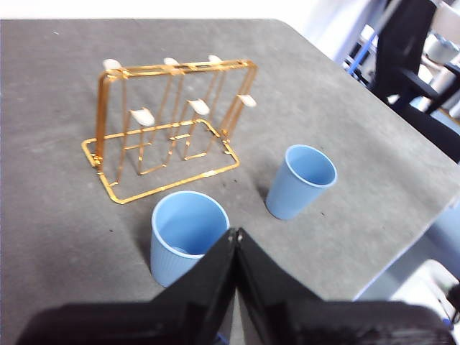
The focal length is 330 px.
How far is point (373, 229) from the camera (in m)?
0.588
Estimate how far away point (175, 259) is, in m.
0.335
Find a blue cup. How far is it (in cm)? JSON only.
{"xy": [307, 172], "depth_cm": 50.5}
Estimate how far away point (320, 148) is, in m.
0.705
